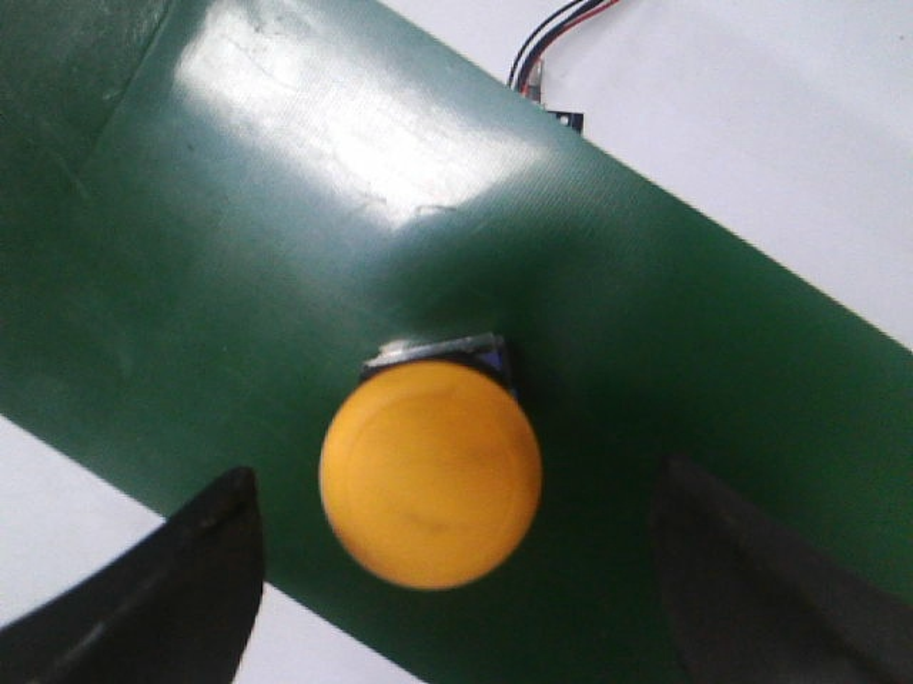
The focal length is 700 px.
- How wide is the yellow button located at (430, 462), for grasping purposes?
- ~40 millimetres.
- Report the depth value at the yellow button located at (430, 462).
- ~124 millimetres.
